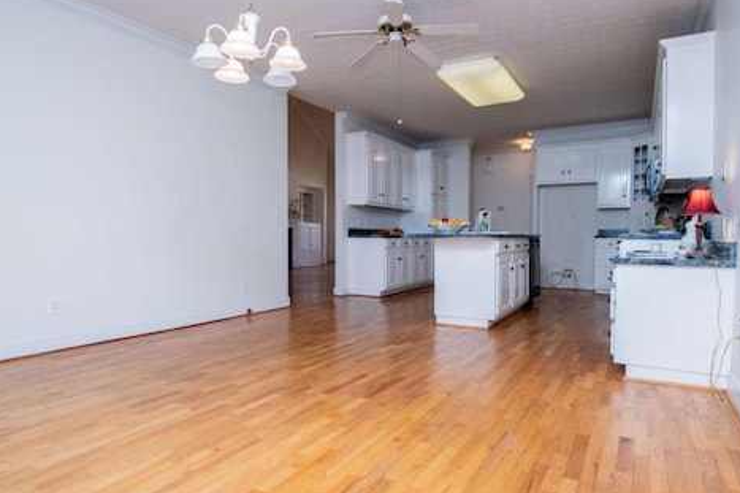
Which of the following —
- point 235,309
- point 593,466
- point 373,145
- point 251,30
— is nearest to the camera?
point 593,466

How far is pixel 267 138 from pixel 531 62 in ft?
10.3

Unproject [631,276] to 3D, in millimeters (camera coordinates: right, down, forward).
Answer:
(1646, 191, 2845)

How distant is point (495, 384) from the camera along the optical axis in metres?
2.75

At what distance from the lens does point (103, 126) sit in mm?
3915

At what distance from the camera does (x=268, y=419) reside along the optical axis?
2234 millimetres

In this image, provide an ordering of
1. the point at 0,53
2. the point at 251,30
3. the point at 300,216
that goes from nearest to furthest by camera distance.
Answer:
the point at 251,30, the point at 0,53, the point at 300,216

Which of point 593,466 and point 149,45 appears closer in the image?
point 593,466

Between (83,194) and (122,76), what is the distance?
1108 millimetres

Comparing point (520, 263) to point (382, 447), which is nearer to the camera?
point (382, 447)

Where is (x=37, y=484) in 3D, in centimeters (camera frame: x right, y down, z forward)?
(-119, 85, 165)

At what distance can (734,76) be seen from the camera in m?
2.52

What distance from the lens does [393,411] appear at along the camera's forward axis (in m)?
2.33

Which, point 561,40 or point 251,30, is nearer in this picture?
point 251,30

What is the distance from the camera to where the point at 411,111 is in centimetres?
693

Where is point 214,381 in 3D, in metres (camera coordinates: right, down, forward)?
(-0.96, 0.84, 2.84)

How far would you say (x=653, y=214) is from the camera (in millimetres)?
6825

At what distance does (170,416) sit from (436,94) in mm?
5072

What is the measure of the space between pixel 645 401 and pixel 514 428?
2.99 ft

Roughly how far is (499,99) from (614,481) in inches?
188

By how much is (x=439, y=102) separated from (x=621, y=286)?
13.9 ft

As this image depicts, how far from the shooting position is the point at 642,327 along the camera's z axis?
2814mm

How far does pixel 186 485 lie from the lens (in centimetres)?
163
